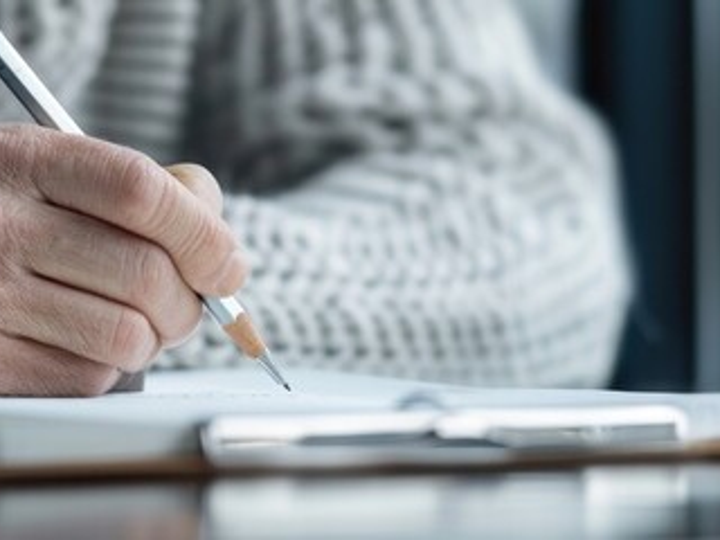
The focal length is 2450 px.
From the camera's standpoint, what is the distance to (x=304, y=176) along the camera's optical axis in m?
1.44

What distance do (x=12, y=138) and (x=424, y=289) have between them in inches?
20.2

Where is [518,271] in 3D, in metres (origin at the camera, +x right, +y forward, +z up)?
(0.09, 1.38, 0.00)

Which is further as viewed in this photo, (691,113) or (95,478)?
(691,113)

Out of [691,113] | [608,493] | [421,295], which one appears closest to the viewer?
[608,493]

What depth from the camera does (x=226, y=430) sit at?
59 centimetres

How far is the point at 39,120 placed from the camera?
2.75 ft

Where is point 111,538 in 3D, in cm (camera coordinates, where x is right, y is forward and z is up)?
(-5, 46, -5)

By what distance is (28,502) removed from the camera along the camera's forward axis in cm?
52

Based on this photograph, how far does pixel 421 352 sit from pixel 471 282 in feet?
0.27

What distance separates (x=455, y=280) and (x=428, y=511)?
2.72ft

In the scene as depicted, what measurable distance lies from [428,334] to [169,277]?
48 cm

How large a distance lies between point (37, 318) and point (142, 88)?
2.02 ft

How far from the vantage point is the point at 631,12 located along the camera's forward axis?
2.18 m

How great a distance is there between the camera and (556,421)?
620 mm

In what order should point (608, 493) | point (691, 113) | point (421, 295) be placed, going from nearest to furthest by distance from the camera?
point (608, 493) < point (421, 295) < point (691, 113)

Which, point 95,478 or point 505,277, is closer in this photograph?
point 95,478

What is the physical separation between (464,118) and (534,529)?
3.18ft

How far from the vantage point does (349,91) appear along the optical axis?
4.63 feet

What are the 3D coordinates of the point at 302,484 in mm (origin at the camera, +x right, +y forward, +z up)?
(-13, 561, -49)

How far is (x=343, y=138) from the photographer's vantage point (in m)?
1.41

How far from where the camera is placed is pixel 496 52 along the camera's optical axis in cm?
148

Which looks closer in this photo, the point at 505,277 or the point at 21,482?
the point at 21,482
